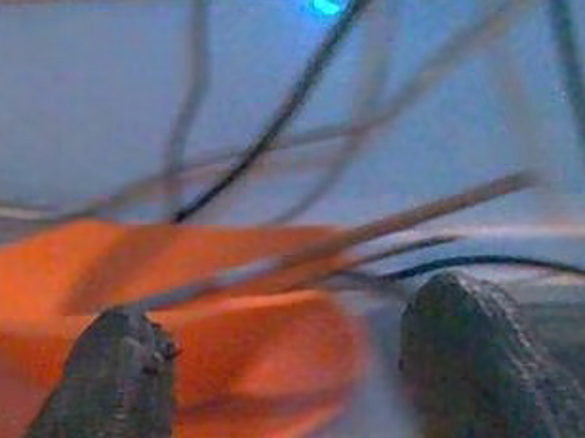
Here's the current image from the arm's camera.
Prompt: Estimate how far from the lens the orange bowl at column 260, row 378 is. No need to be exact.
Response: 33 centimeters.

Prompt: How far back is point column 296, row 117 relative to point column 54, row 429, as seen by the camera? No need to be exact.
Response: 42 centimeters.

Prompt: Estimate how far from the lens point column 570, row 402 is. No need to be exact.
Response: 7 centimeters.

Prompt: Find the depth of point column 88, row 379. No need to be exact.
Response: 8 centimeters.

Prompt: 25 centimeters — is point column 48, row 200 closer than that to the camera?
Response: No.

